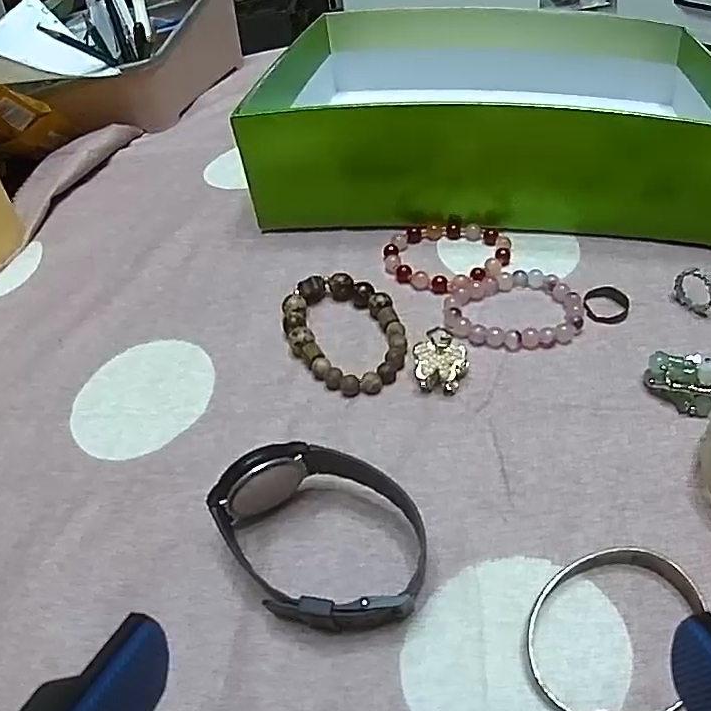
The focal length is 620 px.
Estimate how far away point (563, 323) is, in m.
0.257
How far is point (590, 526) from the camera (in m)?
0.205
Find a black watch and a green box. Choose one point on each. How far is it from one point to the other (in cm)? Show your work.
Black watch: pixel (269, 472), depth ~ 19.7 cm
Green box: pixel (530, 120), depth ~ 25.3 cm
Gap across the image ~ 18.7 cm
Depth gap = 25.3 - 19.7 = 5.6 cm
Straight-line distance = sqrt(gap across the image**2 + depth gap**2) = sqrt(18.7**2 + 5.6**2) = 19.5 cm
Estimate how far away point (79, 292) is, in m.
0.306
